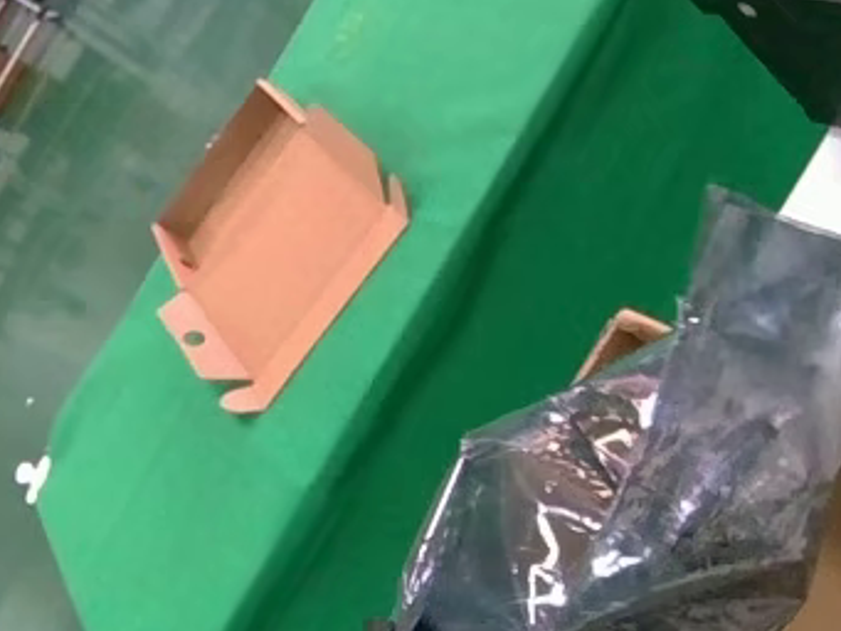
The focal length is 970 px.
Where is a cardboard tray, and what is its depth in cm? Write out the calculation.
Location: (277, 227)
Opposite edges: (182, 350), (349, 133)
Size in pixels = √((349 - 182)² + (350 - 133)²) = 274 px
Physical size ≈ 29.5 cm
Depth = focal length · physical size / size in pixels = 970 · 29.5 / 274 = 104.4 cm
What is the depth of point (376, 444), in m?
0.865
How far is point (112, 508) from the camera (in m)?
1.115
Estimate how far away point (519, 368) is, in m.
0.901
